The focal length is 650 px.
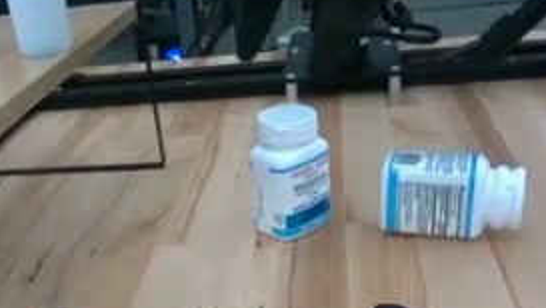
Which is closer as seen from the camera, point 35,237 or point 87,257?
point 87,257

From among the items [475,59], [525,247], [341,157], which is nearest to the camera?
[525,247]

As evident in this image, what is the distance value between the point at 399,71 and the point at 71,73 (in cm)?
42.3

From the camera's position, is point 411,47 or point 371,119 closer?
point 371,119

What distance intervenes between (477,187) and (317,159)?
3.90 inches

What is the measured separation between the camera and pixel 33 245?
1.534 ft

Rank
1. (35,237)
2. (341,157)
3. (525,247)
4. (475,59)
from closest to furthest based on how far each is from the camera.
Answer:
(525,247) < (35,237) < (341,157) < (475,59)

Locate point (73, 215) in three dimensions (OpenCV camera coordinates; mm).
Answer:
(-164, 49, 511)

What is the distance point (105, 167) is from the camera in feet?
1.95

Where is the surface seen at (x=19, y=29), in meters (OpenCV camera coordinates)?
(-0.148, -0.073, 0.367)

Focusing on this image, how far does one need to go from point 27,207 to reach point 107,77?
321 mm

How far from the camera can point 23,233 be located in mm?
486

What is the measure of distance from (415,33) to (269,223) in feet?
1.31

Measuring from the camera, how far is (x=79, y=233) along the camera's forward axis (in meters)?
0.48

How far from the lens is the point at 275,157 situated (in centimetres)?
43.7

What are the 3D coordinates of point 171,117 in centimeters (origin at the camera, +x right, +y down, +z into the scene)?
(-11.4, -4.0, 71.3)

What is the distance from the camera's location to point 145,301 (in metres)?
0.39

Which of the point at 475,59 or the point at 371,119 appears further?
the point at 475,59

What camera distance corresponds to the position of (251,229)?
18.60 inches

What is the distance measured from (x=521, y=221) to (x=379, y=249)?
0.10m

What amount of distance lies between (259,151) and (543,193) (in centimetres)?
20.6

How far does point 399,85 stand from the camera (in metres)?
0.72

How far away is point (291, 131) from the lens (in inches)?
16.99
